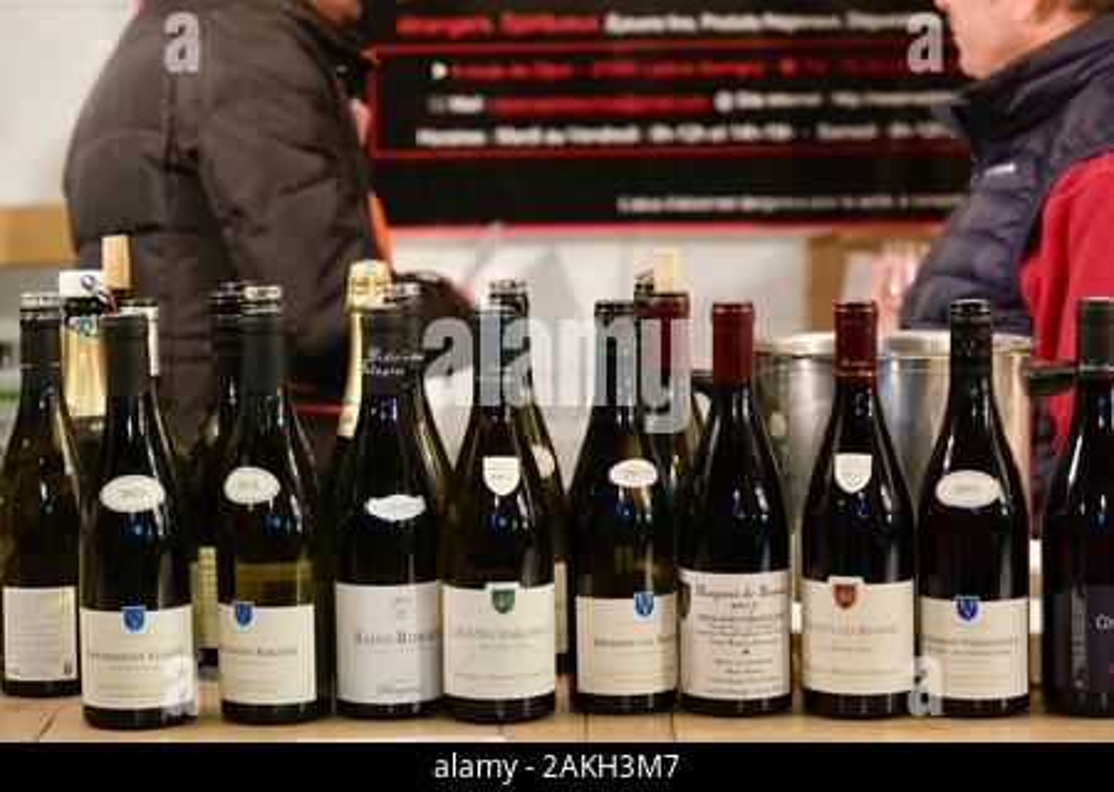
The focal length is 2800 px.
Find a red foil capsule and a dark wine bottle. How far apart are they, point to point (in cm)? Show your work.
Red foil capsule: pixel (734, 342), depth ≈ 191.8 cm
Dark wine bottle: pixel (273, 540), depth ≈ 193.2 cm
Gap across the image ≈ 34.5 cm
Depth gap = 193.2 - 191.8 = 1.4 cm
Total distance = sqrt(gap across the image^2 + depth gap^2) = sqrt(34.5^2 + 1.4^2) = 34.5 cm
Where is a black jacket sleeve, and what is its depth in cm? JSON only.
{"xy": [283, 174], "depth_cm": 319.5}
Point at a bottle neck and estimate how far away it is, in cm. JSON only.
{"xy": [617, 379], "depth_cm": 199.1}
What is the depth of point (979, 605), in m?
1.893
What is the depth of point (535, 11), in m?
3.622
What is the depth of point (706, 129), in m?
3.680
